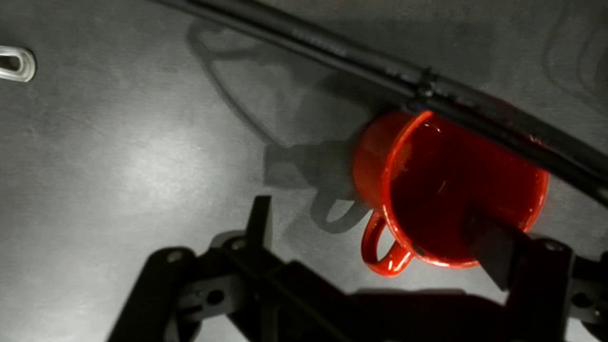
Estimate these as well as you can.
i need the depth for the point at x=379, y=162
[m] 0.189 m.
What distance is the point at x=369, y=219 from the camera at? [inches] 10.4 in.
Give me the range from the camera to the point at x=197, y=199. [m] 0.246 m.
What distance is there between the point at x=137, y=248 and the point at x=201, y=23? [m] 0.160 m.
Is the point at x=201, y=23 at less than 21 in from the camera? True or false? True.
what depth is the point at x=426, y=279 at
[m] 0.276 m.
